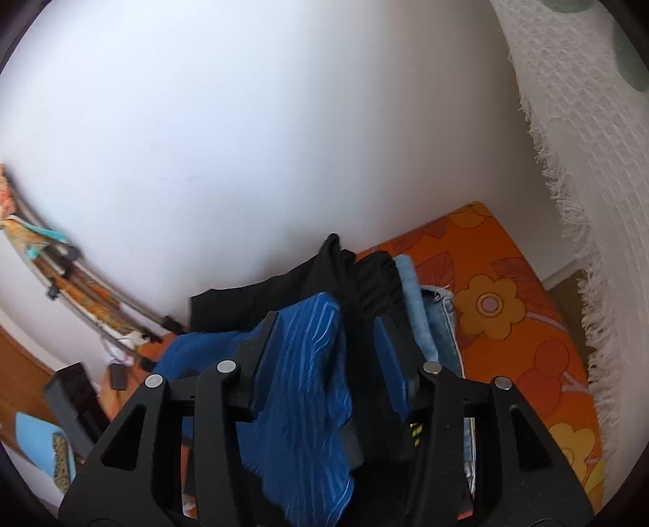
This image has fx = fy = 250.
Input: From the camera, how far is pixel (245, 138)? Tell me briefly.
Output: Maybe 16.0 cm.
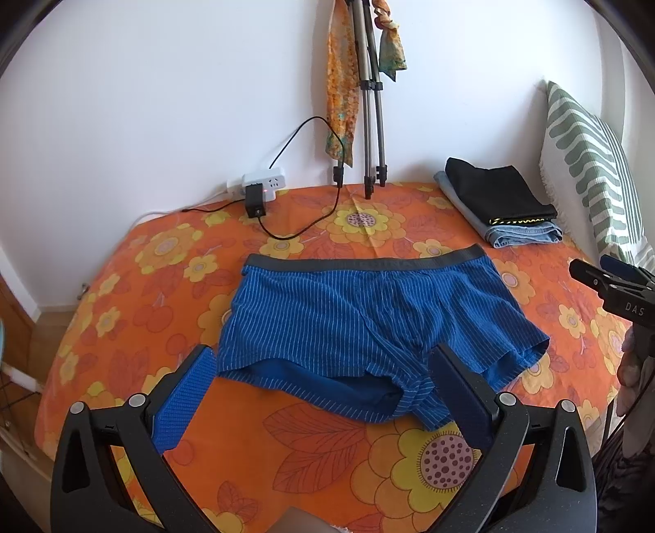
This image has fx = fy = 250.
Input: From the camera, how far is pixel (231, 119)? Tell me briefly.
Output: Maybe 46.1 cm.
